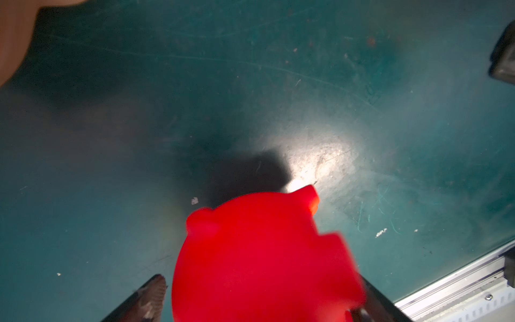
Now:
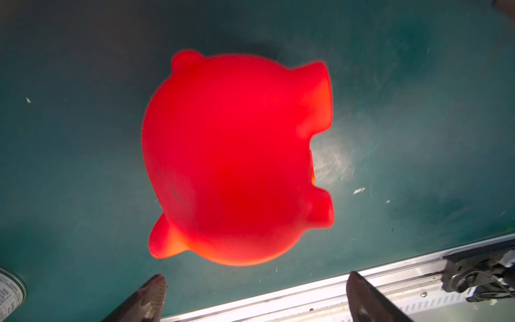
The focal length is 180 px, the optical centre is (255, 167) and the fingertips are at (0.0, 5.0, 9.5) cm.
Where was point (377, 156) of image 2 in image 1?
[389, 197]
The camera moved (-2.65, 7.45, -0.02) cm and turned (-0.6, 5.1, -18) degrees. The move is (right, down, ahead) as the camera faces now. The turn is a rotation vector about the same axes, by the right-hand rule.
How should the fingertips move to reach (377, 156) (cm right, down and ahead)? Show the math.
Match in image 1: (389, 197)
Lens distortion: small
With the camera's turn undone = (389, 197) rotated by (0.6, -5.1, 18) degrees = (351, 229)
Disparity in y = 229 − 156 = 73 px
Pixels from centre = 229 − 167 = 62 px
Depth = (focal length × move down − pixels from centre × move ahead) ÷ disparity = (180 × 7.45 − 62 × (-0.02)) ÷ 73 = (1341 − (-1.24)) ÷ 73 = 1342.24 ÷ 73 = 18.4 cm
Right of the camera = (x − centre x) × depth ÷ focal length = (377 − 255) × 18.4 ÷ 180 = 12.5 cm
Down from the camera = (y − centre y) × depth ÷ focal length = (156 − 167) × 18.4 ÷ 180 = -1.1 cm
Offset = (right, down, depth) − fingertips = (12.5, -1.1, 18.4) − (0.0, 5.0, 9.5) = (12.5, -6.1, 8.9) cm
Between the fingers? no
